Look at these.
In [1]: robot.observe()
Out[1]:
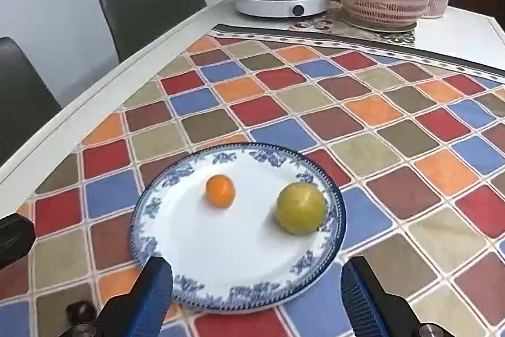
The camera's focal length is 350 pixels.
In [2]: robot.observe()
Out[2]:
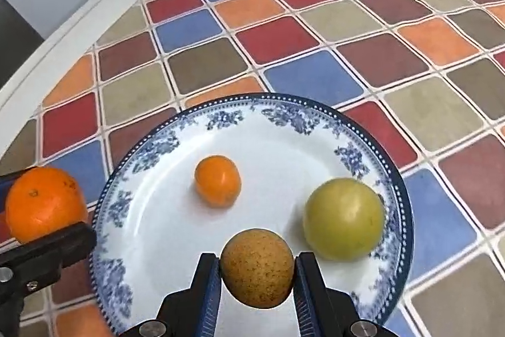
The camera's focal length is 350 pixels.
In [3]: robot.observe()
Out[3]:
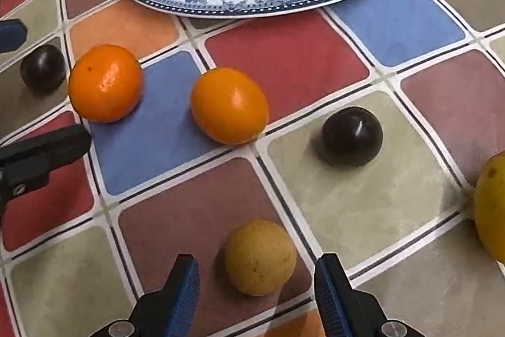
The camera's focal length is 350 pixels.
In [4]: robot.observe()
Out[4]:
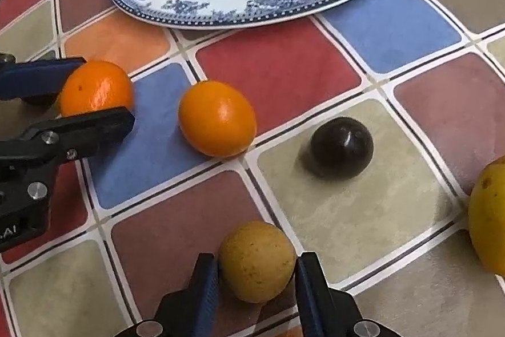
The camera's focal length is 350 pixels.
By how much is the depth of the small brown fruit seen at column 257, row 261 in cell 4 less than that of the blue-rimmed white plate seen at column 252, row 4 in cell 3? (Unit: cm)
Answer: 7.0cm
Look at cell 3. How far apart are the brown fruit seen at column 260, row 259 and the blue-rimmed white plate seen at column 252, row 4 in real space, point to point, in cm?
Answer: around 13.6cm
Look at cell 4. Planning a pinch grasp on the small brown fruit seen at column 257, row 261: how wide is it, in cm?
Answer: around 2.6cm
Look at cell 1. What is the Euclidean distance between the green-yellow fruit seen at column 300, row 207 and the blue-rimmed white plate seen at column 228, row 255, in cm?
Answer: around 8.2cm
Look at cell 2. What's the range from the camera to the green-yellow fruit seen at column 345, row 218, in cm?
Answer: around 18.3cm
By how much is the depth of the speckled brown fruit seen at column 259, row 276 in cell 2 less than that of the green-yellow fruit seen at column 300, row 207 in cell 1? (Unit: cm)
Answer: 21.6cm
